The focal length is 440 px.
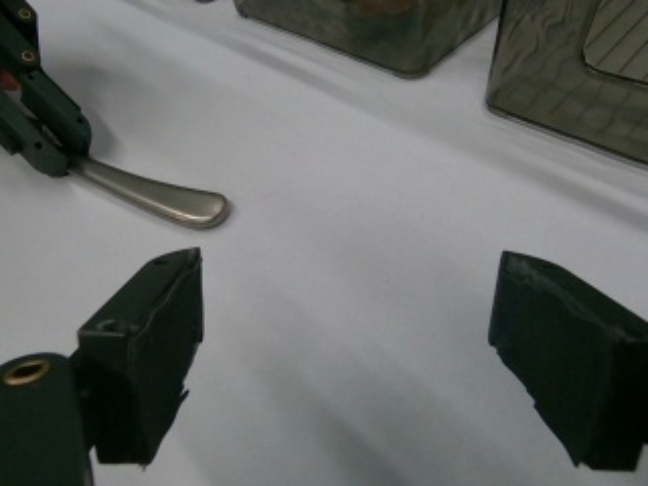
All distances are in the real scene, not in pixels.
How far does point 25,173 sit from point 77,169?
0.115 ft

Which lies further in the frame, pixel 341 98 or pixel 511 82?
pixel 341 98

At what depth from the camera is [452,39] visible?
0.224 m

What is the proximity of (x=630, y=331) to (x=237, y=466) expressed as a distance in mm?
100

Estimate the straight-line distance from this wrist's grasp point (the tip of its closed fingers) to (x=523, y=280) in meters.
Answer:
0.043

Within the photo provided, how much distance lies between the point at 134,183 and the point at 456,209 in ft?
0.447

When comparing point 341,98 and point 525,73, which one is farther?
point 341,98

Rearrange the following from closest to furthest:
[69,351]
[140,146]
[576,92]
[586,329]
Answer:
[586,329], [69,351], [576,92], [140,146]

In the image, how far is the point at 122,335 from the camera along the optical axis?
6.3 cm

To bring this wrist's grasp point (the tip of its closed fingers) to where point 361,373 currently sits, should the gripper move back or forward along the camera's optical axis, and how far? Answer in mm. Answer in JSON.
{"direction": "forward", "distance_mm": 20}

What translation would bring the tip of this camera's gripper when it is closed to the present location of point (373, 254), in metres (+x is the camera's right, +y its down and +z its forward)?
(0.014, -0.003, 0.046)

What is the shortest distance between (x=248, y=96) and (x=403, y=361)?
161 mm

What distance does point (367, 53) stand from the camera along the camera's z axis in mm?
228

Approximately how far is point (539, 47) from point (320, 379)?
0.146 meters

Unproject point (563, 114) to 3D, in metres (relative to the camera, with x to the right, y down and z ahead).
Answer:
(0.095, -0.051, 0.178)

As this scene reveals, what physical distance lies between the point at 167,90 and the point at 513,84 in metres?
0.177

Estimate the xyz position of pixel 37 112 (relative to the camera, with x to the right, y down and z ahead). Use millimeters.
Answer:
(-136, -62, 202)

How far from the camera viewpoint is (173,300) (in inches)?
3.03

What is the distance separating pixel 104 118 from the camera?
0.234 metres

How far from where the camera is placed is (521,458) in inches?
4.50

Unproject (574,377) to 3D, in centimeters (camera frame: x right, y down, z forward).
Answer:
(4.0, 2.2, 7.3)

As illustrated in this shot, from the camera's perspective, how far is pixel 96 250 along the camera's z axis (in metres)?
0.176

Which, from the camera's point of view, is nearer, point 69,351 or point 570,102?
point 69,351

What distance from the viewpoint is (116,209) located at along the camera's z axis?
7.44 inches

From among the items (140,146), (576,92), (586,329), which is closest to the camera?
(586,329)

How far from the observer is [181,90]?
241 mm

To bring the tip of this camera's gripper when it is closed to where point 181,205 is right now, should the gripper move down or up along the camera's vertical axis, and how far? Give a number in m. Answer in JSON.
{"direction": "up", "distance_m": 0.022}
